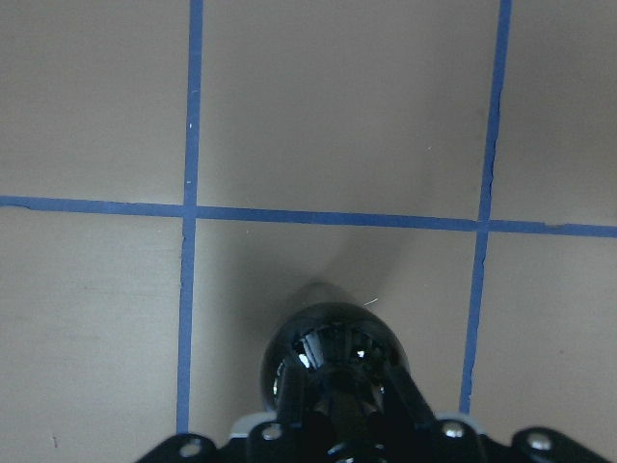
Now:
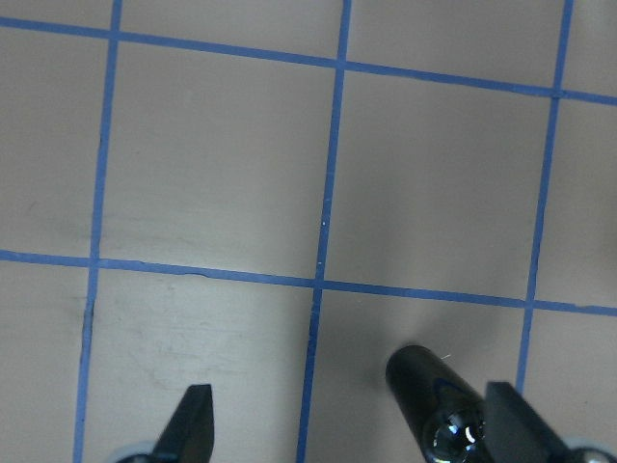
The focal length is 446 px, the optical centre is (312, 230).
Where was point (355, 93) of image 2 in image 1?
out of view
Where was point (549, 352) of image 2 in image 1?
[511, 288]
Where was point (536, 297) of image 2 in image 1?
[492, 216]
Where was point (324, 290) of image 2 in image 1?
[198, 220]
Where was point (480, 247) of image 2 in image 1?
[411, 150]
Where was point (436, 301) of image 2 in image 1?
[353, 227]
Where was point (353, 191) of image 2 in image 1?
[227, 78]
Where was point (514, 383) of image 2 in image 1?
[465, 332]
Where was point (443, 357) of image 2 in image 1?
[368, 302]
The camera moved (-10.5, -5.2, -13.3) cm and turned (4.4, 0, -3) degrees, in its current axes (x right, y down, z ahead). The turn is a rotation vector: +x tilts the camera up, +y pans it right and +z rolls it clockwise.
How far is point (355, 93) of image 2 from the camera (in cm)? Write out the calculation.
Match in image 1: out of view, so can't triangulate
Estimated depth ≈ 48.4 cm
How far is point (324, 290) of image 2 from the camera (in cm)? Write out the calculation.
Match in image 1: (198, 220)
Lens distortion: small
With the camera's turn undone = (198, 220) rotated by (-4.4, 0, 3) degrees = (198, 248)
Parallax in x = 198 − 324 = -126 px
Pixels from centre = 198 − 312 = -114 px
Depth = (focal length × move right − pixels from centre × move ahead) / parallax = (446 × (-10.5) − (-114) × (-13.3)) / (-126) = (-4683 − 1516.2) / (-126) = -6199.2 / (-126) = 49.2 cm
